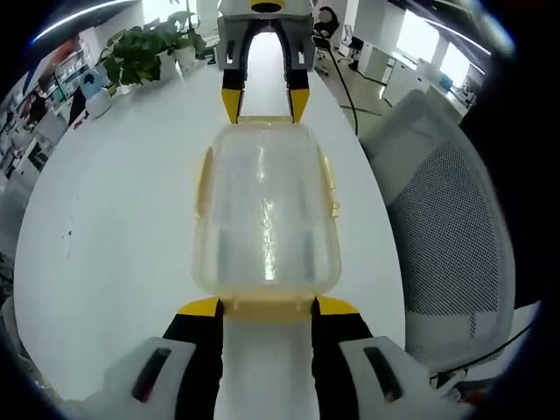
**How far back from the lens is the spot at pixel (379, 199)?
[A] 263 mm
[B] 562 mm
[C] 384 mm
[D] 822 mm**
A

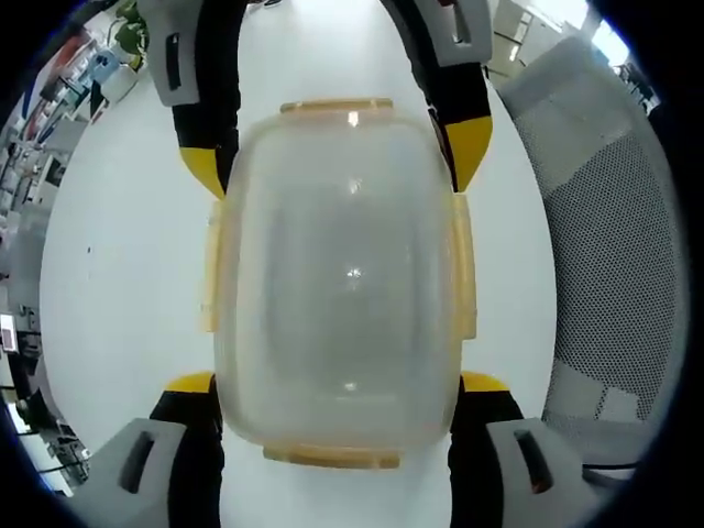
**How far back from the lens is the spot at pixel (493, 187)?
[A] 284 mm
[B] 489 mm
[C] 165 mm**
C

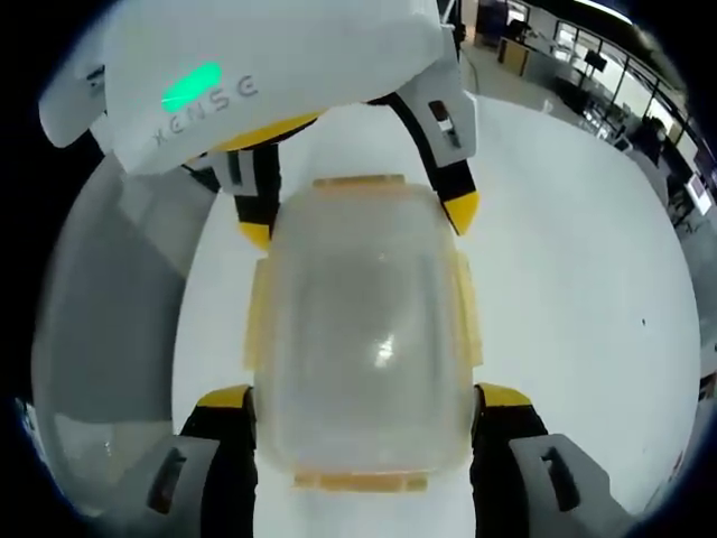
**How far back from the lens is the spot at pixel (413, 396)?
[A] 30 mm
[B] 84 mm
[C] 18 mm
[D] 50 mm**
B

